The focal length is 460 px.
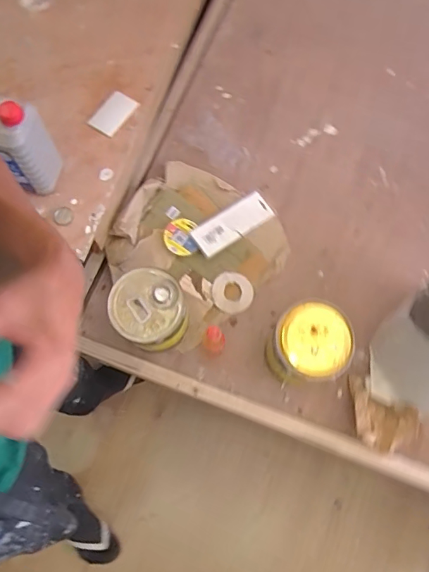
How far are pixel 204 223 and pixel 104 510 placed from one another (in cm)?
85.3

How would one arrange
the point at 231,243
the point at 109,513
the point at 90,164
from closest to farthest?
the point at 90,164
the point at 231,243
the point at 109,513

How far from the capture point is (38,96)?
1005 millimetres

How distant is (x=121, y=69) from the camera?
40.18 inches

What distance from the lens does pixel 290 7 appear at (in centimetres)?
128.4

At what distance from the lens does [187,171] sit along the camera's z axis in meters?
1.171

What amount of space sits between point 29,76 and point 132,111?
241 millimetres

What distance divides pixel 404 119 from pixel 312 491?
43.45 inches

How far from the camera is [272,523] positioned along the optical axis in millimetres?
1364

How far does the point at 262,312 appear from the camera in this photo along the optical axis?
1127 mm

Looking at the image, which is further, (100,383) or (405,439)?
(100,383)

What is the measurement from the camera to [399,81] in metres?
1.253

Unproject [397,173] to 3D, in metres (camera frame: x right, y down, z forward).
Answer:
(0.485, -0.300, 1.210)

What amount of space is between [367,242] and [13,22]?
995 millimetres

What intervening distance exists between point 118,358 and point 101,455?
1.512 feet

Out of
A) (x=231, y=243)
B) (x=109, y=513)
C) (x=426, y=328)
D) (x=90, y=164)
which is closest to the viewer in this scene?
(x=426, y=328)

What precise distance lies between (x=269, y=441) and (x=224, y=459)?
0.152 metres

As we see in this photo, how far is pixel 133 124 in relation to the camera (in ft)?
3.381

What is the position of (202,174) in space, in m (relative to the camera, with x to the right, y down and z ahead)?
(-0.032, -0.288, 1.174)

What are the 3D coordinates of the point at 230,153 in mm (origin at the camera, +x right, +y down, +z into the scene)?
(41, -337, 1158)

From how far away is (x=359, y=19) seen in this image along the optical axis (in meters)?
1.258

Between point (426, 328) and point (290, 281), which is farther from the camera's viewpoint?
point (290, 281)

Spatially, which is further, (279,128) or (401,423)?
(279,128)
